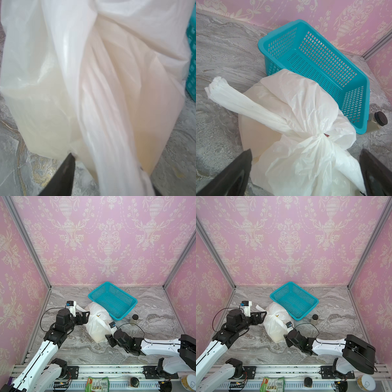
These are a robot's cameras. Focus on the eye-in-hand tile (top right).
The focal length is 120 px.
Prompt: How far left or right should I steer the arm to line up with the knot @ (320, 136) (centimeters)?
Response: right 2.3cm

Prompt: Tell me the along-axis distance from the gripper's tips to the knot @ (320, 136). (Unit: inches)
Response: 2.4in

